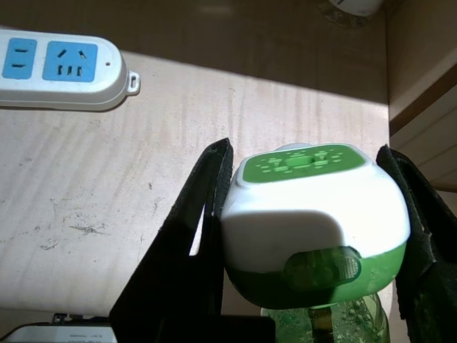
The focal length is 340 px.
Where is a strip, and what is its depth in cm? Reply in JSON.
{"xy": [38, 66], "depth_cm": 24.0}
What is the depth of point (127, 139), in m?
0.265
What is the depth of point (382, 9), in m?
0.366
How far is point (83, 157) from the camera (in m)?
0.253
